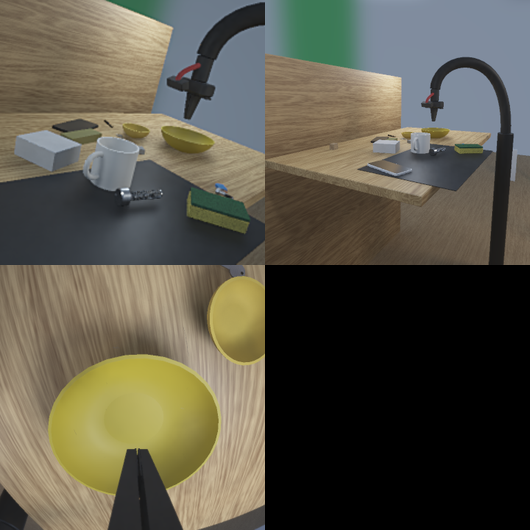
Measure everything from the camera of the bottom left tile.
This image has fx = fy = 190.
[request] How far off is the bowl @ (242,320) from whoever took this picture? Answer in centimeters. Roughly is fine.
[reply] 17 centimeters.
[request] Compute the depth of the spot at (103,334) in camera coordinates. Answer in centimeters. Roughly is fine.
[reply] 17 centimeters.
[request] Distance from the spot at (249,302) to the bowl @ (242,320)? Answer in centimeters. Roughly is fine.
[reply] 2 centimeters.
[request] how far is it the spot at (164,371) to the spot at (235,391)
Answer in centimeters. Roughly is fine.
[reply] 11 centimeters.
